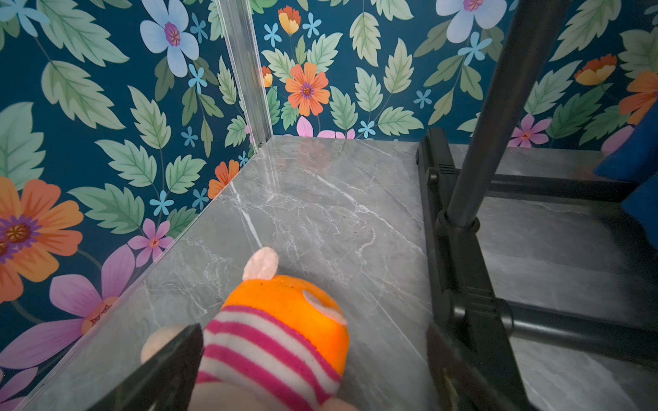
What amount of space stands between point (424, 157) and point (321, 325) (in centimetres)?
27.6

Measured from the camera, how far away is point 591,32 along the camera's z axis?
0.289 m

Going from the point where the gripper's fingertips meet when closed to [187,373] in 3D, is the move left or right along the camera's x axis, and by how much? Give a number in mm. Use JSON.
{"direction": "left", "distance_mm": 44}

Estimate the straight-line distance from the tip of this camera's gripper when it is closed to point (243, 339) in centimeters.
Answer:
4.2

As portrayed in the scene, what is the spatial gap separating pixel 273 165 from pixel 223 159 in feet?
0.354

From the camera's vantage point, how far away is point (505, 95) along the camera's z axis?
0.141 m

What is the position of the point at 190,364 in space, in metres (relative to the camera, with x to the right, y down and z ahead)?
(-0.044, 0.050, 0.078)

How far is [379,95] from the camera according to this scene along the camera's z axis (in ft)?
1.313

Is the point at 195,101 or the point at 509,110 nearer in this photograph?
the point at 509,110

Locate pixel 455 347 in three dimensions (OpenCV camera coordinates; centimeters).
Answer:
(4.8, 4.6, 8.0)

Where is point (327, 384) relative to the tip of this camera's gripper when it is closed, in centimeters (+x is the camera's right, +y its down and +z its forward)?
(0.5, 3.4, 2.2)

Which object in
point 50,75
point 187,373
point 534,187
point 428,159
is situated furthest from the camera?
point 428,159

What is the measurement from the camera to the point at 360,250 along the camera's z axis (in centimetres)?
23.2

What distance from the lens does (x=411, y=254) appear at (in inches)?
8.82

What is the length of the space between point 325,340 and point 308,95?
16.30 inches

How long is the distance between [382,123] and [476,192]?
0.278 meters

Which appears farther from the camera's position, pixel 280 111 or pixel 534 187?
pixel 280 111

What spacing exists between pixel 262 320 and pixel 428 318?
13.3cm

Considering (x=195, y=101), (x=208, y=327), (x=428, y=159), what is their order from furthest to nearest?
(x=195, y=101), (x=428, y=159), (x=208, y=327)

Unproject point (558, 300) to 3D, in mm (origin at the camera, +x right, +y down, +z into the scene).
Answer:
(193, 70, 184)

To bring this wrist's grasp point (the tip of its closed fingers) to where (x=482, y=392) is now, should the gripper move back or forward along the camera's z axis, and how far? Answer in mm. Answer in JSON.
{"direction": "back", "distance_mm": 28}

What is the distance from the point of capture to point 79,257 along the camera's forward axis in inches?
9.40

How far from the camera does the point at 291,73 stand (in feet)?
1.396

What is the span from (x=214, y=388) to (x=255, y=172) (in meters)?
0.296

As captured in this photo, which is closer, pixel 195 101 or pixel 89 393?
pixel 89 393

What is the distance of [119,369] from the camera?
172 mm

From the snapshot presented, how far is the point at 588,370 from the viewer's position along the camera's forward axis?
0.150 metres
